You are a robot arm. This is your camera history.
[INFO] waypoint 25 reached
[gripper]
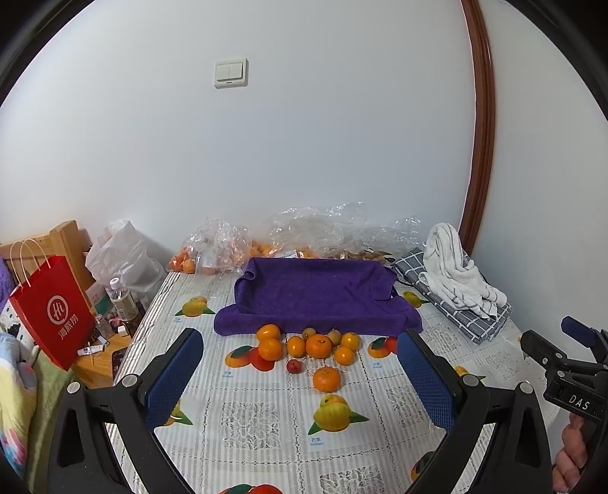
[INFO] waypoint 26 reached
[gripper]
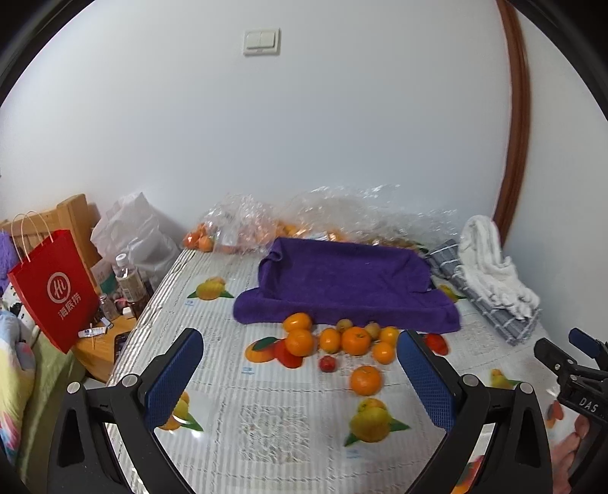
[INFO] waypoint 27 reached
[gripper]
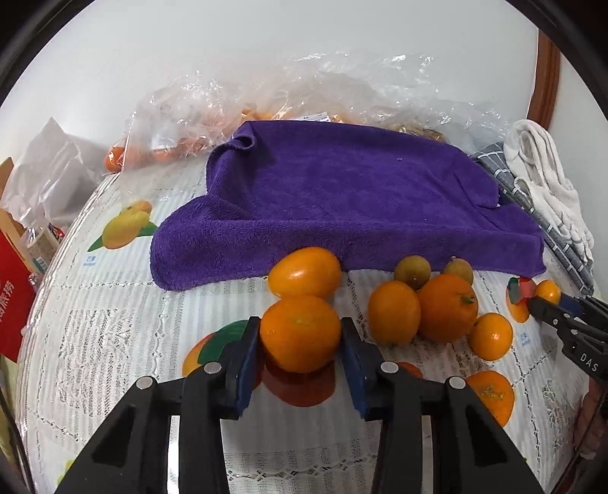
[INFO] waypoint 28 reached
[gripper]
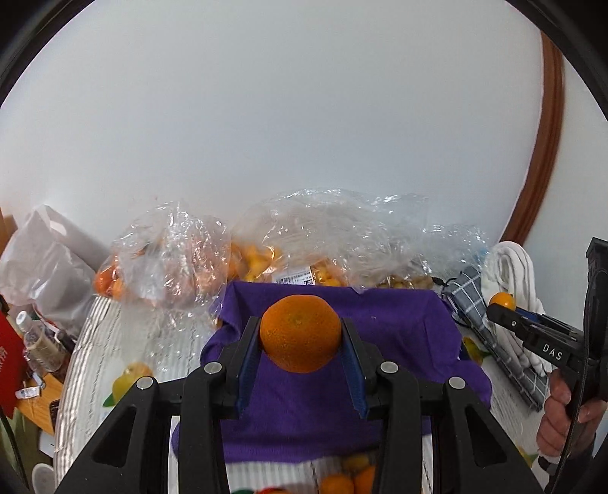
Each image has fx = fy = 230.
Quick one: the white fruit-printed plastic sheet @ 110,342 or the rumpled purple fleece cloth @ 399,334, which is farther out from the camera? rumpled purple fleece cloth
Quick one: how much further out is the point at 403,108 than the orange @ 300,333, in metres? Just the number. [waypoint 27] 0.178
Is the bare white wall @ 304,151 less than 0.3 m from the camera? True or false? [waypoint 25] False.
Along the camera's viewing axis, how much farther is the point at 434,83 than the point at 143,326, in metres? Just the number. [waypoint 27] 0.126
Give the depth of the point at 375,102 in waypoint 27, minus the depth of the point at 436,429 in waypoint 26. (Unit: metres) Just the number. 0.078
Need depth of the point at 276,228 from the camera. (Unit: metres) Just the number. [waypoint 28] 0.333
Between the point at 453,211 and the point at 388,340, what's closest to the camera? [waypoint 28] point at 388,340
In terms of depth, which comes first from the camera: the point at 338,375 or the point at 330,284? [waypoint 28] point at 338,375
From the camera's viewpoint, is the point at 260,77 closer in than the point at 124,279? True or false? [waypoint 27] False.
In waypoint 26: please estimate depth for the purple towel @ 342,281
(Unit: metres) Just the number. 0.452
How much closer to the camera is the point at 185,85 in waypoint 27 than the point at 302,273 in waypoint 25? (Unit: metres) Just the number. 0.357
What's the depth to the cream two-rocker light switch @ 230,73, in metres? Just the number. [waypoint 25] 0.439
